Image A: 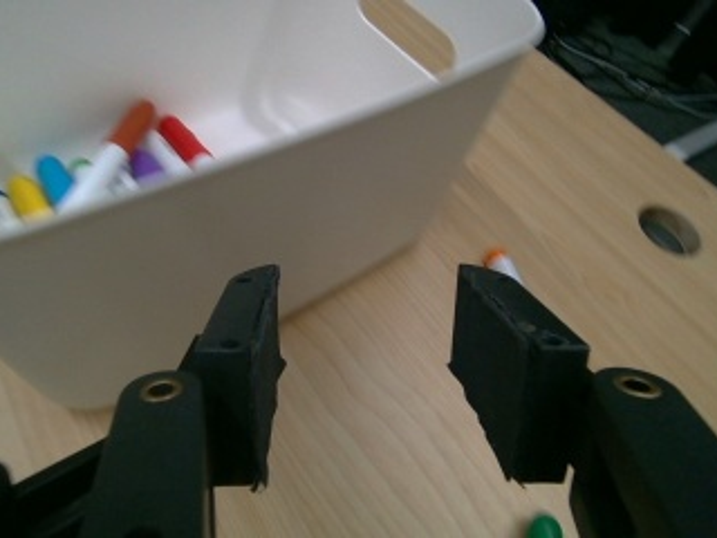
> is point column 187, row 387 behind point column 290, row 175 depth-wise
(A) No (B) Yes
(A) No
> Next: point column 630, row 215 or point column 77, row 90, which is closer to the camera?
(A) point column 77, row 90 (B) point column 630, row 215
(A) point column 77, row 90
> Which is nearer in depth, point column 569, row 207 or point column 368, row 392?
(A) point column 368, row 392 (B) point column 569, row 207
(A) point column 368, row 392
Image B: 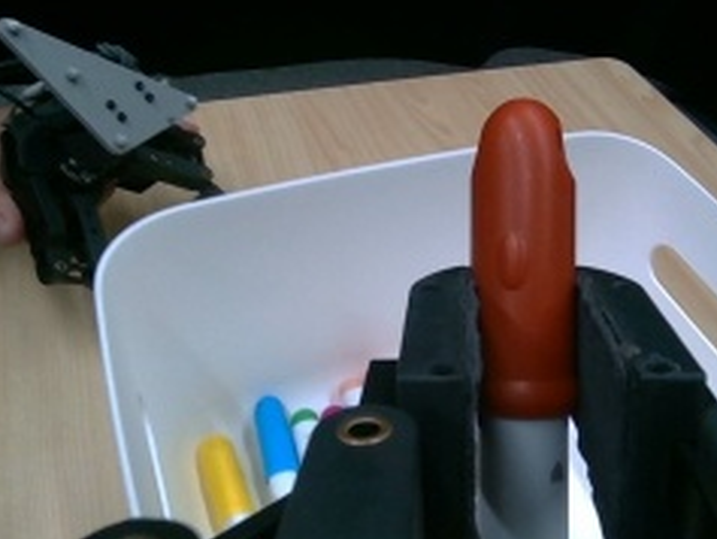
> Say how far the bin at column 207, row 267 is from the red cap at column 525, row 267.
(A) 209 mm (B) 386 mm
(A) 209 mm
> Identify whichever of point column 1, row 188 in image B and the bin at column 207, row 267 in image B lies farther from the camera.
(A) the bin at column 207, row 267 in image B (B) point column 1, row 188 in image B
(B) point column 1, row 188 in image B
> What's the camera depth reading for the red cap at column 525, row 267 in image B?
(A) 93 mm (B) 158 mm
(A) 93 mm
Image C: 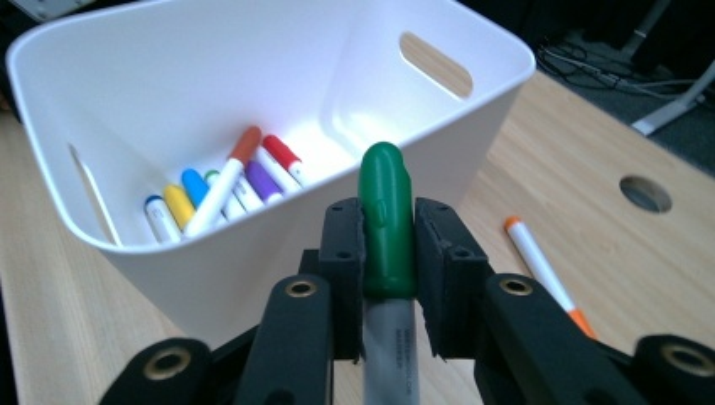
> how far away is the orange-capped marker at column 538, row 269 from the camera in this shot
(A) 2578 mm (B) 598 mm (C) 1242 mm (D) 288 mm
(D) 288 mm
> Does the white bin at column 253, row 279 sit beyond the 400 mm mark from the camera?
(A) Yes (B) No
(B) No
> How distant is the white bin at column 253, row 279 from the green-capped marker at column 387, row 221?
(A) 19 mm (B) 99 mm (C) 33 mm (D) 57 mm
(B) 99 mm
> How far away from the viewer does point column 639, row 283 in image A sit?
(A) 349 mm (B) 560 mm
(A) 349 mm
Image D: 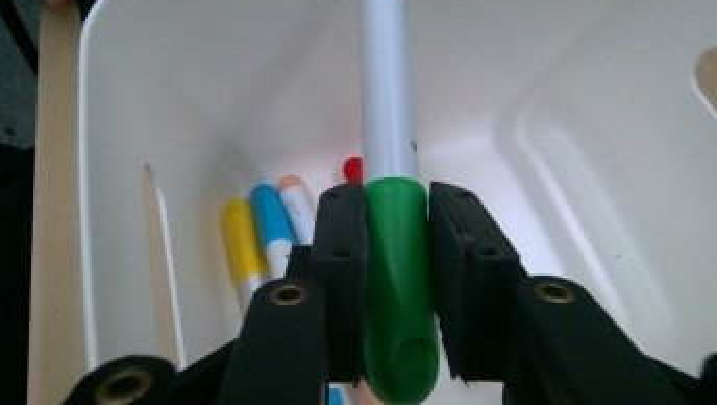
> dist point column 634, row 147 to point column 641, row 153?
5 mm.
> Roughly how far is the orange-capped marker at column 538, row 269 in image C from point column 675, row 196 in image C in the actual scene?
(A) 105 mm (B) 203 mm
(B) 203 mm
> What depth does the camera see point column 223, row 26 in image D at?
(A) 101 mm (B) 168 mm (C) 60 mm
(B) 168 mm
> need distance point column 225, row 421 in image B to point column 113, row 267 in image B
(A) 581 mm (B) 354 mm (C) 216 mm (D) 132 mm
(D) 132 mm
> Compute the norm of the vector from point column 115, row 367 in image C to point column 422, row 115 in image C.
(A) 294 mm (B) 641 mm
(A) 294 mm
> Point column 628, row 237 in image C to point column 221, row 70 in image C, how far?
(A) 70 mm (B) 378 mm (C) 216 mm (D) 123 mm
(B) 378 mm
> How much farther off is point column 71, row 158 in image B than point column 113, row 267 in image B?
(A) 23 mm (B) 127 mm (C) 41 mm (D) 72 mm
(B) 127 mm
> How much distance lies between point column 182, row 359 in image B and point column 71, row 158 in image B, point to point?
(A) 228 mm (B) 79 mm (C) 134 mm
(C) 134 mm
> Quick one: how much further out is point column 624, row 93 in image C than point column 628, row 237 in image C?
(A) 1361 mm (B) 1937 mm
(A) 1361 mm
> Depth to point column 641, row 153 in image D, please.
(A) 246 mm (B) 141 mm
(A) 246 mm
